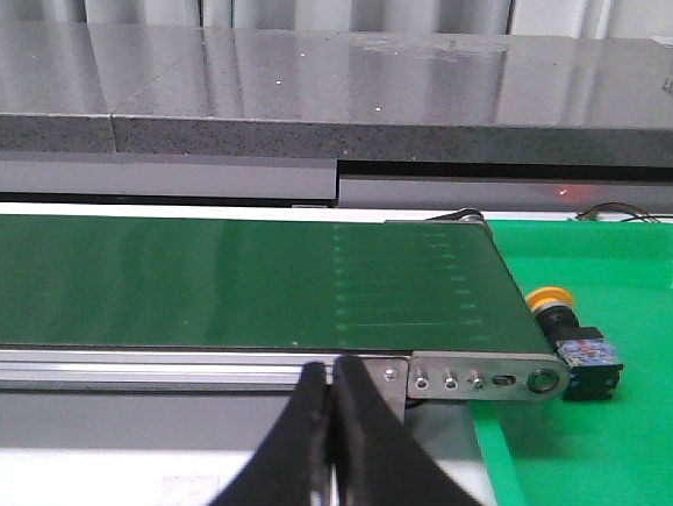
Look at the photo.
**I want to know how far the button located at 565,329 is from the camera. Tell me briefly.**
About 15.0 inches.

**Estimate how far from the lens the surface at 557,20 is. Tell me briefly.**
Somewhere near 44.9 inches.

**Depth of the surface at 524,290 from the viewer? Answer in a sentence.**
The depth is 18.9 inches.

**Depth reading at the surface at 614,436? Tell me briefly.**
Looks like 13.4 inches.

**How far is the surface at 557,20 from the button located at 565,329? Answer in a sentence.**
I get 37.7 inches.

